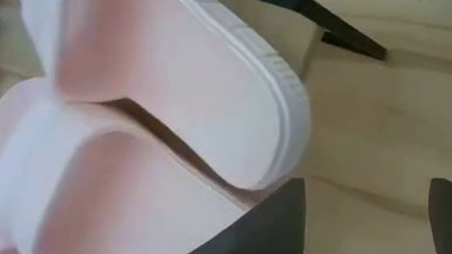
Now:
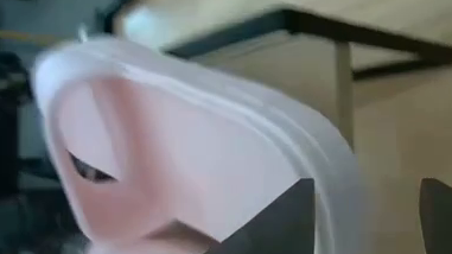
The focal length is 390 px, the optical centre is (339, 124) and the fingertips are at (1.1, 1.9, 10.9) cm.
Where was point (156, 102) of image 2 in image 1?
[161, 7]
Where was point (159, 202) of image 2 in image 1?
[117, 80]
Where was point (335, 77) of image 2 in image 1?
[306, 50]
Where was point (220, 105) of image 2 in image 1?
[227, 38]
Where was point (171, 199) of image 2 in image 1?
[129, 82]
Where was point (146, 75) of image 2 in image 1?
out of view
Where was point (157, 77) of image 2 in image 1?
out of view
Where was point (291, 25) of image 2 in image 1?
[299, 6]
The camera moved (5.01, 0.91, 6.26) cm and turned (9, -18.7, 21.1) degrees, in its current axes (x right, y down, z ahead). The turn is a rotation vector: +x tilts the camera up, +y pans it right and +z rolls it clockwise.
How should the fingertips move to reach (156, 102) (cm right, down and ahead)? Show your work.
In image 1: (161, 7)
Lens distortion: small
With the camera's turn undone = (161, 7) rotated by (-9, 18.7, -21.1) degrees = (284, 120)
Disparity in x = 284 - 156 = 128 px
Pixels from centre = 284 - 339 = -55 px
Depth = (focal length · move right - pixels from centre · move ahead) / disparity = (390 · 5.01 - (-55) · 6.26) / 128 = (1953.9 - (-344.3)) / 128 = 2298.2 / 128 = 18.0 cm
Right of the camera = (x - centre x) · depth / focal length = (156 - 339) · 18.0 / 390 = -8.4 cm
Down from the camera = (y - centre y) · depth / focal length = (102 - 124) · 18.0 / 390 = -1.0 cm
Offset = (right, down, depth) - fingertips = (-8.4, -1.0, 18.0) - (1.1, 1.9, 10.9) = (-9.5, -2.9, 7.1) cm
If I closed now, would that point be between the fingertips? no
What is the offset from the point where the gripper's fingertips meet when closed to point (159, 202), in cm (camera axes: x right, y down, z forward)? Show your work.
In image 1: (117, 80)
Lens distortion: small
With the camera's turn undone = (117, 80) rotated by (-9, 18.7, -21.1) degrees = (270, 194)
Disparity in x = 270 - 159 = 111 px
Pixels from centre = 270 - 339 = -69 px
Depth = (focal length · move right - pixels from centre · move ahead) / disparity = (390 · 5.01 - (-69) · 6.26) / 111 = (1953.9 - (-431.94)) / 111 = 2385.84 / 111 = 21.5 cm
Right of the camera = (x - centre x) · depth / focal length = (159 - 339) · 21.5 / 390 = -9.9 cm
Down from the camera = (y - centre y) · depth / focal length = (202 - 124) · 21.5 / 390 = 4.3 cm
Offset = (right, down, depth) - fingertips = (-9.9, 4.3, 21.5) - (1.1, 1.9, 10.9) = (-11.0, 2.4, 10.6) cm
If I closed now, would that point be between the fingertips? no
